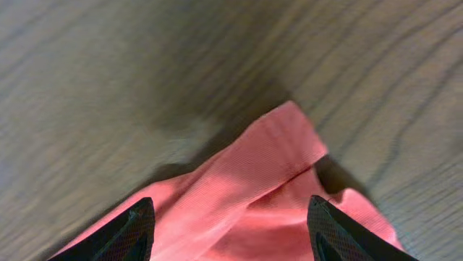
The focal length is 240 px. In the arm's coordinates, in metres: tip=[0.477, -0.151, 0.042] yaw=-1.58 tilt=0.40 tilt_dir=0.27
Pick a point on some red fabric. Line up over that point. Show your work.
Red fabric: at (255, 230)
Where the gripper would land: (236, 191)
Offset right in the picture ≈ 0.010 m
Offset up in the picture ≈ -0.028 m
Picture right, in the arm's axes = (cos(yaw), sin(yaw)) = (cos(-1.58), sin(-1.58)) = (-0.009, -1.000)
Picture up, in the arm's axes = (-sin(yaw), cos(yaw)) = (1.000, -0.009)
Move = offset right × picture right + offset up × picture up = 0.010 × (-0.009, -1.000) + (-0.028) × (1.000, -0.009) = (-0.028, -0.010) m
New position = tip + move = (0.477, -0.151) + (-0.028, -0.010) = (0.449, -0.161) m
Length of the move = √((-0.028)² + (-0.010)²) = 0.030 m
Lined up before moving (within 0.02 m)? 0.030 ≥ 0.02, so no
